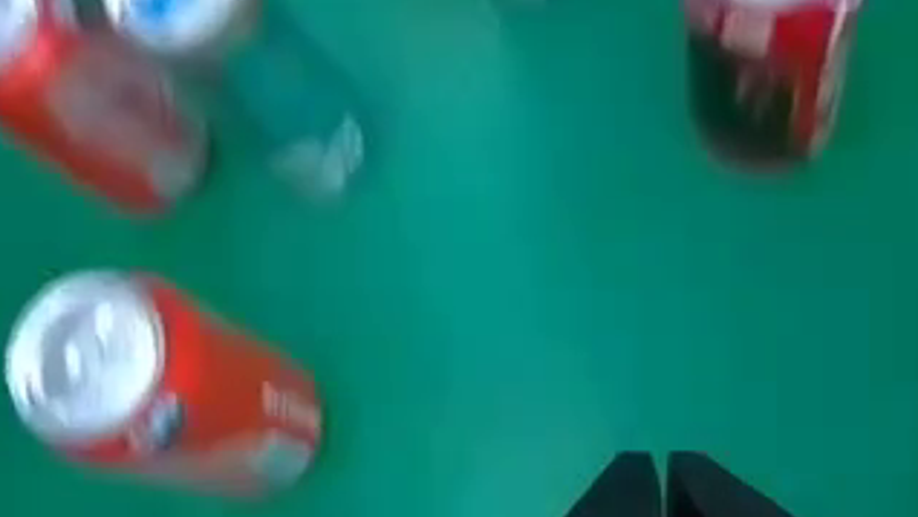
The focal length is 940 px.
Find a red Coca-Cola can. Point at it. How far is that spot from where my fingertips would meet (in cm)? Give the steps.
Where the fingertips would meet: pixel (677, 499), depth ≈ 10.9 cm
Red Coca-Cola can: pixel (30, 67), depth ≈ 34.9 cm
Forward = object depth − fingertip depth = 34.9 − 10.9 = 24.0 cm
Right of the fingertips ≈ -21.9 cm
Down from the fingertips ≈ -12.0 cm
Distance = √(forward² + right² + down²) = √(24.0² + (-21.9)² + (-12.0)²) = 34.6 cm
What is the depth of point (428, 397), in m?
0.408
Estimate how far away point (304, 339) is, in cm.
42.4
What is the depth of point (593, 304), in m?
0.409
